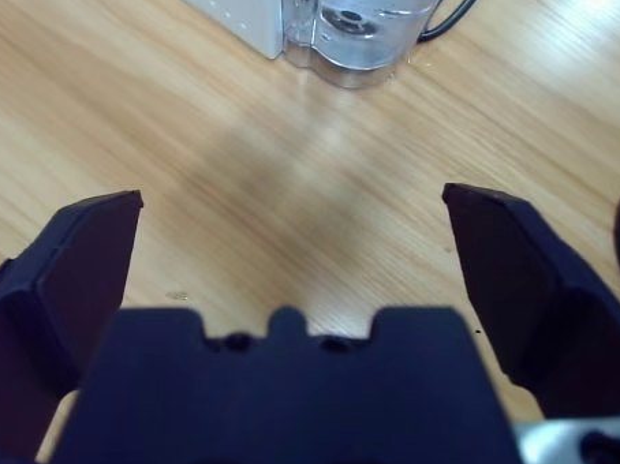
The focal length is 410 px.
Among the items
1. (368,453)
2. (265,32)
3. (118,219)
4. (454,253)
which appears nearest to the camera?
(368,453)

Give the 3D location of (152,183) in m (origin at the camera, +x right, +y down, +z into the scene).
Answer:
(-0.098, -0.030, 0.245)

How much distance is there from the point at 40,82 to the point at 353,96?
0.202 m

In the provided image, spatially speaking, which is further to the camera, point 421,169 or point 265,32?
point 421,169

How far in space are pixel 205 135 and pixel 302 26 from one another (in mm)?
87

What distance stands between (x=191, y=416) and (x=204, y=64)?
0.251m

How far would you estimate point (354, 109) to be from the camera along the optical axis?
0.256 m

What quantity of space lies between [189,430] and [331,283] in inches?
7.98

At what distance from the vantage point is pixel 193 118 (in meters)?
0.250

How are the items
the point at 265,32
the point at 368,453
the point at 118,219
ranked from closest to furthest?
the point at 368,453 < the point at 118,219 < the point at 265,32

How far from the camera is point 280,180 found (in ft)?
0.818

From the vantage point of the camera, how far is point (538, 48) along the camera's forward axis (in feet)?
0.873

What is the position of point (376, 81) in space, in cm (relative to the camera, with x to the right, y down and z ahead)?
(4.1, -9.4, 25.1)

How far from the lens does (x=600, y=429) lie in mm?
50

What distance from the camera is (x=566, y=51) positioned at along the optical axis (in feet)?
0.876

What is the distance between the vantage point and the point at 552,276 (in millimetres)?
79

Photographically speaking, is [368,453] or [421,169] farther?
[421,169]

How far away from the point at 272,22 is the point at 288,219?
4.40 inches

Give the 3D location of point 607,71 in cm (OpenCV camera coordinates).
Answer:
(19.2, -10.4, 26.7)

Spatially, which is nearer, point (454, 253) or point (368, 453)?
point (368, 453)

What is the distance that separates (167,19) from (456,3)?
19.1 centimetres

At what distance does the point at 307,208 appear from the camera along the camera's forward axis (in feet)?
0.816

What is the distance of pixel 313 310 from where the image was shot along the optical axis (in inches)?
9.57
